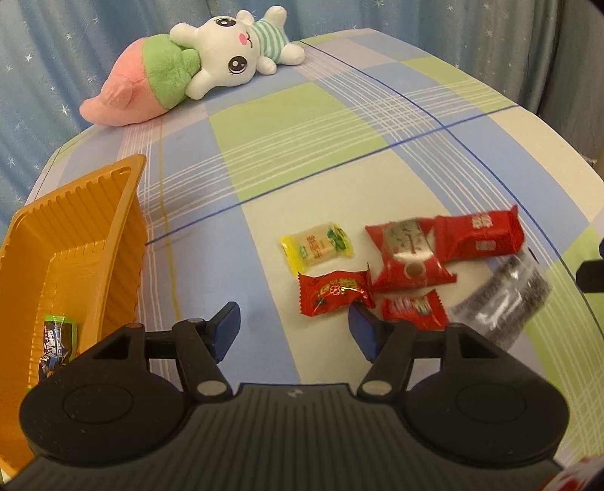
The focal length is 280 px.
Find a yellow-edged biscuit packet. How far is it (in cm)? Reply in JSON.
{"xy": [317, 247], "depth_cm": 18.8}
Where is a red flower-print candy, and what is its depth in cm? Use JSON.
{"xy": [334, 293], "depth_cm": 16.0}
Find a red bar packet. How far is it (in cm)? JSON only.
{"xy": [479, 236], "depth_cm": 15.0}
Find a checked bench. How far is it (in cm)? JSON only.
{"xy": [287, 159], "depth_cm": 25.6}
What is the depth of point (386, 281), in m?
0.15
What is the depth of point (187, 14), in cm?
38.4
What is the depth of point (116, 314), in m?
0.15
